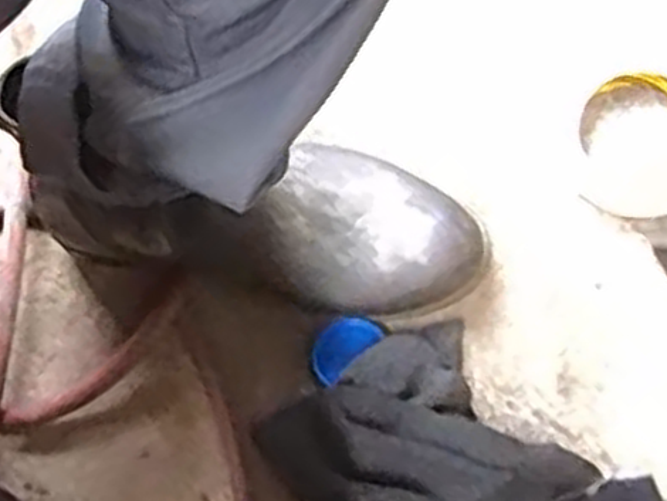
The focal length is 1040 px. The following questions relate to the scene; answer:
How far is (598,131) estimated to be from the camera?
2.081 feet

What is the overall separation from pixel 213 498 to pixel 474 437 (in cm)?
15.2

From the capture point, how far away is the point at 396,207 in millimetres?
596

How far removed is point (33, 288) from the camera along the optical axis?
640 millimetres

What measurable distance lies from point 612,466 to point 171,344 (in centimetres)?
26.1

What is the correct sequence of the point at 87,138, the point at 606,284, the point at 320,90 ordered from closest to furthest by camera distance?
the point at 320,90 < the point at 87,138 < the point at 606,284

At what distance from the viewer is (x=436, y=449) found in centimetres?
55.3

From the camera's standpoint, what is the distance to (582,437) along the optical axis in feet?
1.918

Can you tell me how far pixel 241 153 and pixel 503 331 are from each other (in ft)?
0.816

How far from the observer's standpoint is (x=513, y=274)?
0.619 metres

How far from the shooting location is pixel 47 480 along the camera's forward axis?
1.956 feet

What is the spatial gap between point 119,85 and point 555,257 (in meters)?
0.303

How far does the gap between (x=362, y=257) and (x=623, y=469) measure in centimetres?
18.5

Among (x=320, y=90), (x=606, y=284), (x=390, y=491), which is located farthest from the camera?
(x=606, y=284)

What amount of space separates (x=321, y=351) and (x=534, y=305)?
0.128m

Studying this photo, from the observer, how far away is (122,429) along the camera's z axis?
1.982 ft

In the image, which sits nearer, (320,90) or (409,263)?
(320,90)

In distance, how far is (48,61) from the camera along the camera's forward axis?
0.464 m

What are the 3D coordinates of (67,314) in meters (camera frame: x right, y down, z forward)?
(-0.164, 0.039, 0.633)

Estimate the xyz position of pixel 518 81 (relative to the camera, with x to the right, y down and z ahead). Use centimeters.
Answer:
(11.5, -10.5, 64.8)

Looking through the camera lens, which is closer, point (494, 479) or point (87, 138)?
point (87, 138)

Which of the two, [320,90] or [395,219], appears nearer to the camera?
[320,90]

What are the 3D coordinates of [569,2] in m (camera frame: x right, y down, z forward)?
(0.150, -0.158, 0.660)
